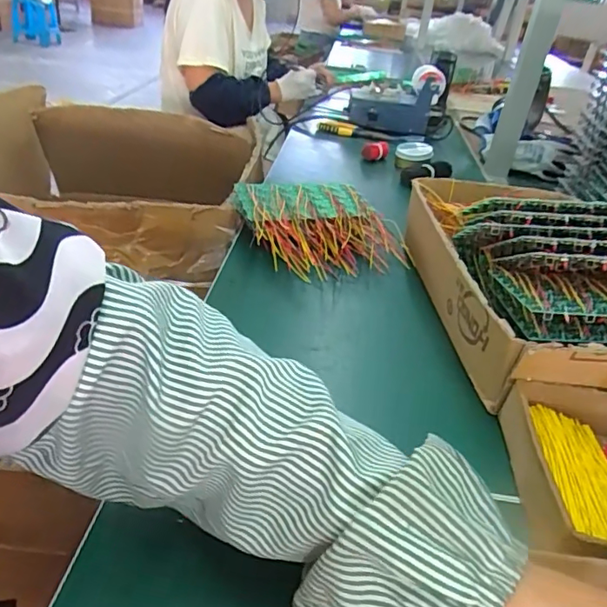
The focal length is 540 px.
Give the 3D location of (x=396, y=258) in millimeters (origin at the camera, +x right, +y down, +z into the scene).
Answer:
(118, -57, 687)

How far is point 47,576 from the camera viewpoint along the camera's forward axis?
642 millimetres

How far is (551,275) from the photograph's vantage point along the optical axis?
0.50m

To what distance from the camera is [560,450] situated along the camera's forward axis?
1.356ft

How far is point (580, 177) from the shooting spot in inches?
32.11

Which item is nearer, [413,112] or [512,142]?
[512,142]

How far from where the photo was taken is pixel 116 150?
1.17 m

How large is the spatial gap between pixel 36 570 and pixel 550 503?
1.928 feet

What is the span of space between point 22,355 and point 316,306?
0.41 m

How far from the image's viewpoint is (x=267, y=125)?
4.730 feet

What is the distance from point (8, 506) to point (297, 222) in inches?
18.84

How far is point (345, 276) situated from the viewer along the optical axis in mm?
653

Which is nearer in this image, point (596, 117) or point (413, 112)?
point (596, 117)

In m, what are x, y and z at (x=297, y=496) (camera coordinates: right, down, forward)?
(-0.003, 0.096, 0.271)

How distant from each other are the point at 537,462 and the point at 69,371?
31.1 cm

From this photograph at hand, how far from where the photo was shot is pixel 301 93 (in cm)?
150.5

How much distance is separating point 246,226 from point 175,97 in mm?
883

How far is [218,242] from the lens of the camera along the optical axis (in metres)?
0.71

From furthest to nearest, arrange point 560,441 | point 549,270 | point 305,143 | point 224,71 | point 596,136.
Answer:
point 224,71 → point 305,143 → point 596,136 → point 549,270 → point 560,441

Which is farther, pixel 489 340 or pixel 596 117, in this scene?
pixel 596 117

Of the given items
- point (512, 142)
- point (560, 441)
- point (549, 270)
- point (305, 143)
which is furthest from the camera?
point (305, 143)

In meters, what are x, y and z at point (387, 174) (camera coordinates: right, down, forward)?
(0.160, -0.246, 1.024)

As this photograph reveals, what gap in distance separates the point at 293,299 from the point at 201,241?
172 millimetres
